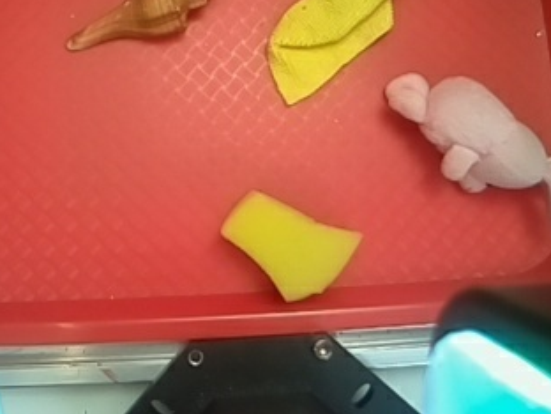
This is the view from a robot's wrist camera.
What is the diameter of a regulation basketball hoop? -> 18 inches (about 46 cm)
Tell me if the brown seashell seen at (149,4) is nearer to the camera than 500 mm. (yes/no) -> yes
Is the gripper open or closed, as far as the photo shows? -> The photo doesn't show enough of the gripper to tell.
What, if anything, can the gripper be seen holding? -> Nothing that can be seen
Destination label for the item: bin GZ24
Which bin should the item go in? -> The item should go in bin GZ24.
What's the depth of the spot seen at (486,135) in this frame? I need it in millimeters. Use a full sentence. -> Looking through the camera, the spot seen at (486,135) is about 273 mm away.
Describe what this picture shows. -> A red tray holds a brown shell-like object, two yellow items and a pale pink animal-like figure, with black hardware and a glowing teal shape at the bottom edge.
